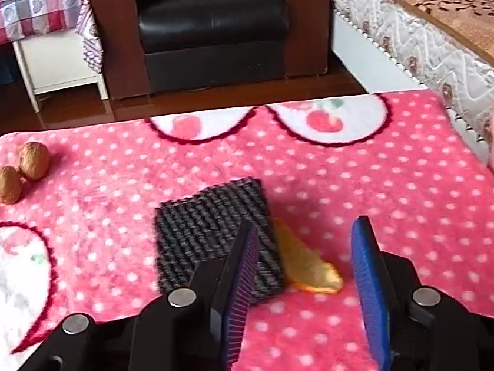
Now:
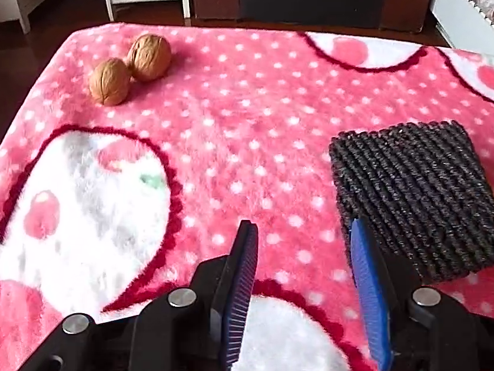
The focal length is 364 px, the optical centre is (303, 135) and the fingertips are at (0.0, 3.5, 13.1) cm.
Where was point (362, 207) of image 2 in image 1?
[169, 261]
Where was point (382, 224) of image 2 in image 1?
[183, 272]
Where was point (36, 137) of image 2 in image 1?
out of view
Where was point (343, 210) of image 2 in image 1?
[158, 265]
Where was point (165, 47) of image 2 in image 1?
[43, 152]
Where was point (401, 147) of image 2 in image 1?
[206, 207]
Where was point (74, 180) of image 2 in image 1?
out of view
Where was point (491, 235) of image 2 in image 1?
[262, 273]
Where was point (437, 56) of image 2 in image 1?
[266, 114]
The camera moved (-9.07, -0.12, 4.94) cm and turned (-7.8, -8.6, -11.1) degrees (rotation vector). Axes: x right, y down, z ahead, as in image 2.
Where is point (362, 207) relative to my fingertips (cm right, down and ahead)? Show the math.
In image 1: (169, 261)
Lens distortion: too large to triangulate
Depth by eye ≈ 17.4 cm
Right of the camera = (x − centre x) × depth / focal length = (362 − 303) × 17.4 / 364 = 2.8 cm
Down from the camera = (y − centre y) × depth / focal length = (207 − 135) × 17.4 / 364 = 3.4 cm
From the fingertips = (right, down, depth) − fingertips = (2.8, 3.4, 17.4) − (0.0, 3.5, 13.1) = (2.8, -0.1, 4.3) cm
If I closed now, would that point be between the fingertips? no
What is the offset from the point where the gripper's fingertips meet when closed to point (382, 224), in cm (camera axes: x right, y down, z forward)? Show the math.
In image 1: (183, 272)
Lens distortion: too large to triangulate
Depth by eye ≈ 16.5 cm
Right of the camera ≈ 3.7 cm
Down from the camera ≈ 4.2 cm
From the fingertips = (right, down, depth) − fingertips = (3.7, 4.2, 16.5) − (0.0, 3.5, 13.1) = (3.7, 0.7, 3.4) cm
If I closed now, would that point be between the fingertips? no
